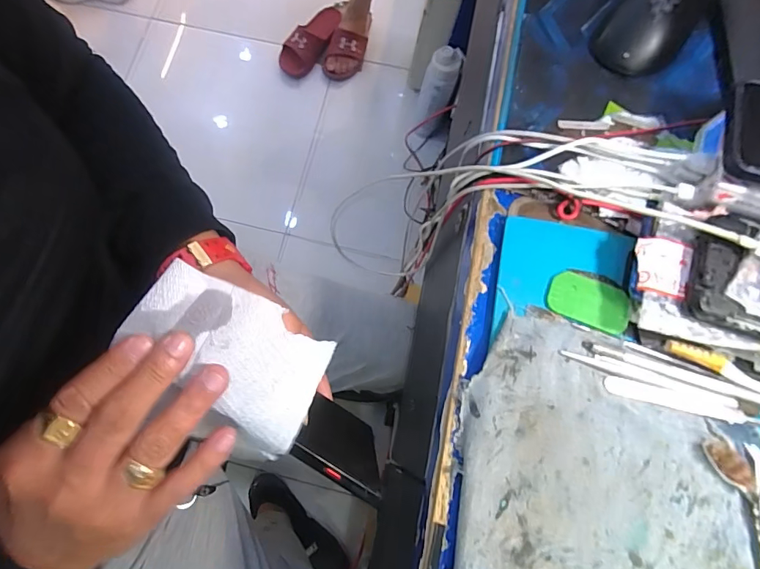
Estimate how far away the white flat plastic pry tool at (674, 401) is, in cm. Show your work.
Edges: (602, 382), (744, 414)
Physical size parallel to the image plane ≈ 10.0 cm
Size in pixels = √((744 − 602)² + (414 − 382)²) = 146 px
Focal length ≈ 440 px
Distance from the camera = focal length × physical size ÷ size in pixels = 440 × 10.0 ÷ 146 = 30.1 cm
